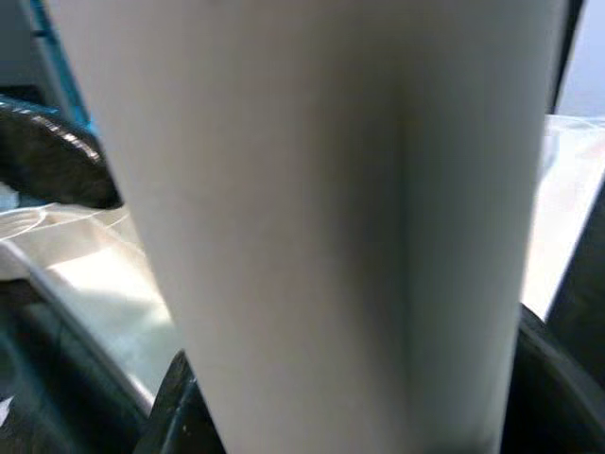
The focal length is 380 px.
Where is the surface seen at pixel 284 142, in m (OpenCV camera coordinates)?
(-0.002, -0.009, 0.043)

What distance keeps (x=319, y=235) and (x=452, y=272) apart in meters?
0.020

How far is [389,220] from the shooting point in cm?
4.7

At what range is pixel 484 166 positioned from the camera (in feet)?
0.155

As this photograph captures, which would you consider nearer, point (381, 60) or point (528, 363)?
point (381, 60)

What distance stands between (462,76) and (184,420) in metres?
0.063

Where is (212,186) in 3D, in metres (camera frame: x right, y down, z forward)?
(-0.011, -0.004, 0.047)

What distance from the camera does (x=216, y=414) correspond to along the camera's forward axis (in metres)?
0.062

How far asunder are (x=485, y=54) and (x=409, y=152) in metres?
0.013

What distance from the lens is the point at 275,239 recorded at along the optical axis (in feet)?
0.159

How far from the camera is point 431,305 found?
53mm

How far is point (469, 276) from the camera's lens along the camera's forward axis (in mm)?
53

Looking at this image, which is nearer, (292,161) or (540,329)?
(292,161)

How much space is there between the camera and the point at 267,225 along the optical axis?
48mm

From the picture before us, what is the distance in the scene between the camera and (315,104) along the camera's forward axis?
0.041m

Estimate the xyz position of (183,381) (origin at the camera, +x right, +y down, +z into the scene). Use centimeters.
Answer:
(-2.0, 2.7, 6.5)

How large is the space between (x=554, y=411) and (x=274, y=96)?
0.062m

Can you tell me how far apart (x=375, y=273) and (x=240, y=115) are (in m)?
0.026

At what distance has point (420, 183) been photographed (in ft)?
0.149

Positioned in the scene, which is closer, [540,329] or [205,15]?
[205,15]

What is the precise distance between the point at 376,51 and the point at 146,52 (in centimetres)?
2.6
